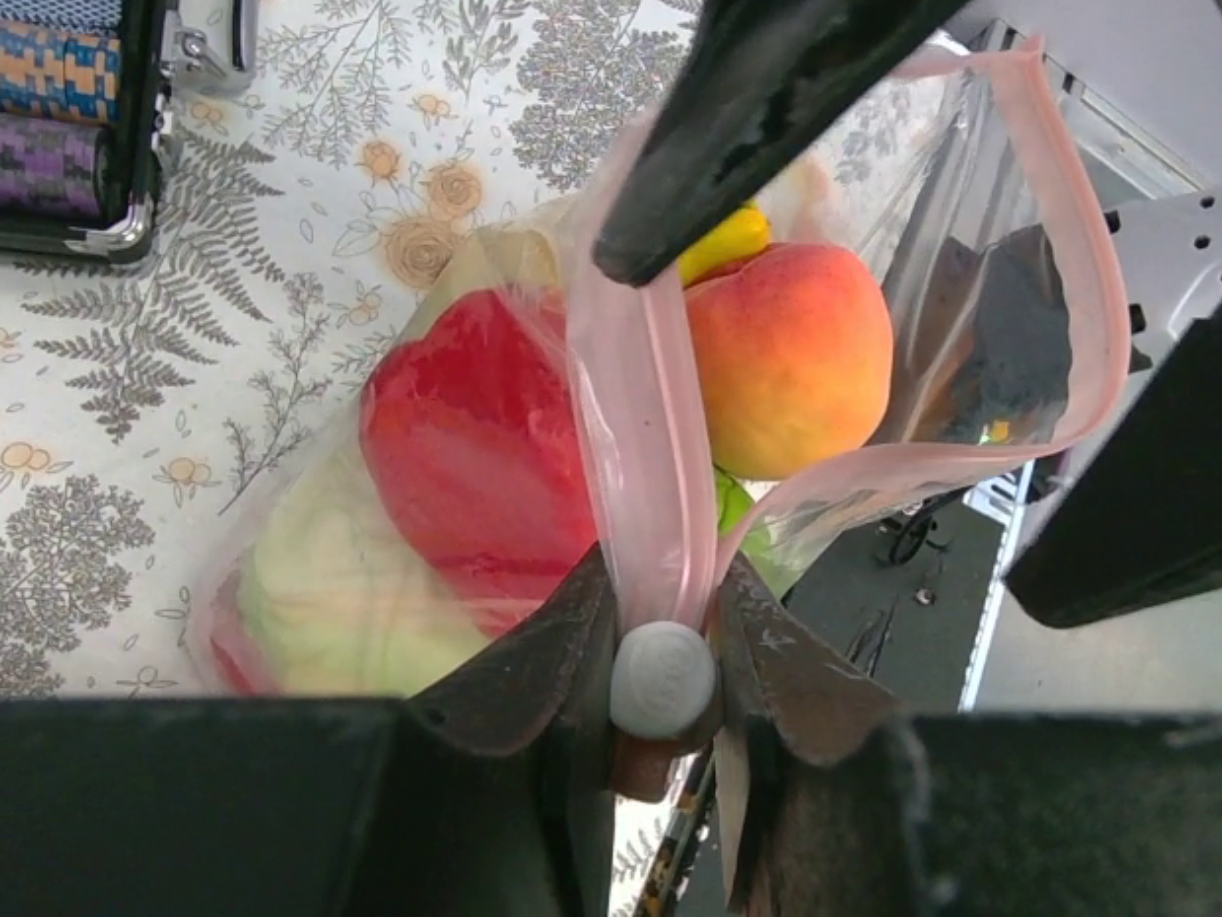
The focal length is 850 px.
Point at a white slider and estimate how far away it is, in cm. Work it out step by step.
Position in the image: (661, 665)
Endpoints: (659, 741), (668, 621)
Size in the image = sqrt((668 - 659)^2 + (741 - 621)^2) = 120 px
Actual size ≈ 1.5 cm
Depth = focal length * actual size / size in the image = 850 * 1.5 / 120 = 10.6 cm
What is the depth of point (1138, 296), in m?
0.377
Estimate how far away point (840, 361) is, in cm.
23.5
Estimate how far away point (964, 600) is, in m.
0.493
